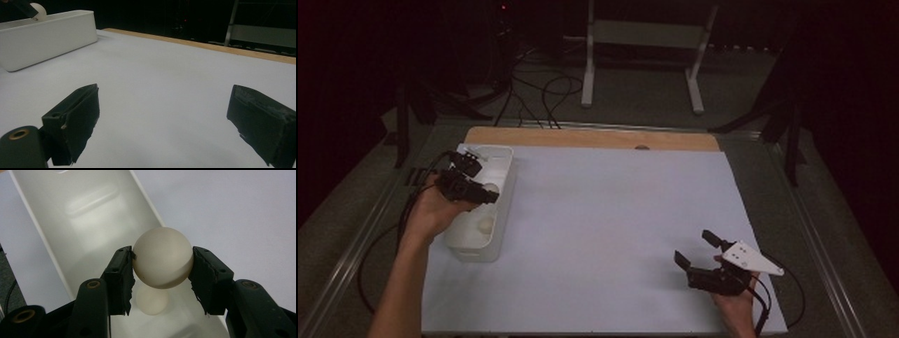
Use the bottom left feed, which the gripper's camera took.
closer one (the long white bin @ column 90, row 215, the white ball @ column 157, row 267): white ball
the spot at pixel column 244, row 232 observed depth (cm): 22.7
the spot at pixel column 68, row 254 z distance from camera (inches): 8.1
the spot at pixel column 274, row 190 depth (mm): 240
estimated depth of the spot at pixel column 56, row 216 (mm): 199
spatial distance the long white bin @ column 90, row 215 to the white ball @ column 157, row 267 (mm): 178
